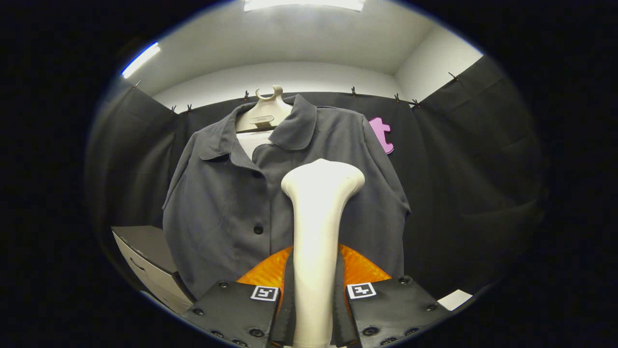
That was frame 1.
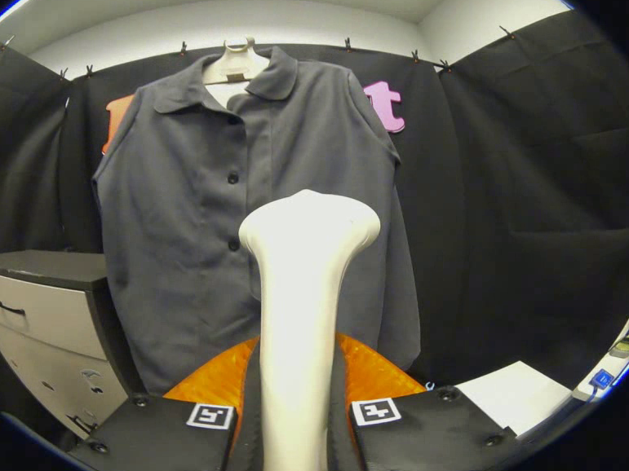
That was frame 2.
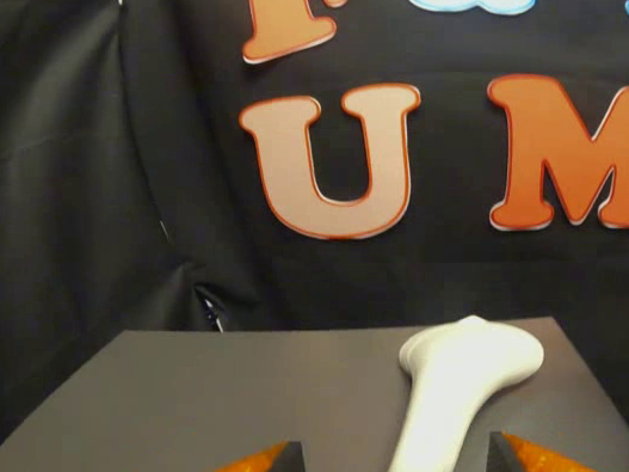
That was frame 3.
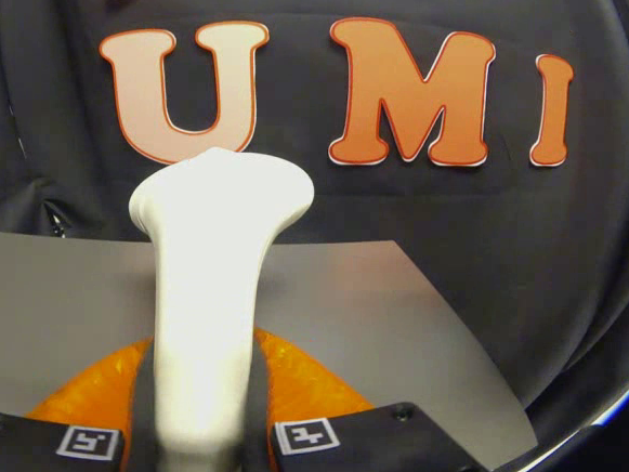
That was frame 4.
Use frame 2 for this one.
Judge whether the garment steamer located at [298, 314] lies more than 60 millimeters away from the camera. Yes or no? yes
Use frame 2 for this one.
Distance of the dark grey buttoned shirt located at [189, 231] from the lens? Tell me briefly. It's 324 millimeters away.
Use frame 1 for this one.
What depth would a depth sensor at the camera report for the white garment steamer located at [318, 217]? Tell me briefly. It's about 127 millimeters away.
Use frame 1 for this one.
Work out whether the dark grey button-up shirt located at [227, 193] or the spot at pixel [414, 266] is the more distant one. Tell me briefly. It would be the spot at pixel [414, 266].
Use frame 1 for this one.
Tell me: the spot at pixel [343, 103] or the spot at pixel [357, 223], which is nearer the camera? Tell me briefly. The spot at pixel [357, 223] sits closer.
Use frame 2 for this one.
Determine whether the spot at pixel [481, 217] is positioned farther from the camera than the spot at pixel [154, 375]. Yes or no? yes
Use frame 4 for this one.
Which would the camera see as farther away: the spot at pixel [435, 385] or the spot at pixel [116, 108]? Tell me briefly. I'd go with the spot at pixel [116, 108].
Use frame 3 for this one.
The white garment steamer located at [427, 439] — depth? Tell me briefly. That's 180 millimeters.
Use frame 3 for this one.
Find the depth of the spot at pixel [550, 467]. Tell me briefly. Maybe 89 millimeters.
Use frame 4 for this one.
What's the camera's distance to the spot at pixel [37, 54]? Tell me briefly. Its depth is about 473 millimeters.
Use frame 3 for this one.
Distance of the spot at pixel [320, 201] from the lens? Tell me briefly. 756 millimeters, roughly.
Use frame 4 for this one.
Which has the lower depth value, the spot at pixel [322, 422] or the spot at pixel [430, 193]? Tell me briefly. The spot at pixel [322, 422] is nearer the lens.
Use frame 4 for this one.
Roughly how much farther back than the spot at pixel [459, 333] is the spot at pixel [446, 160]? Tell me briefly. It's 455 millimeters farther away.
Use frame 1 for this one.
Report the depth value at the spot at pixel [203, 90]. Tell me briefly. I'd estimate 1416 millimeters.
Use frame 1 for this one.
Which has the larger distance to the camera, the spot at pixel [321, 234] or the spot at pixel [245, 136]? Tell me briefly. The farther one is the spot at pixel [245, 136].
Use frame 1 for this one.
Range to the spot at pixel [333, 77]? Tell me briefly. Somewhere near 1588 millimeters.
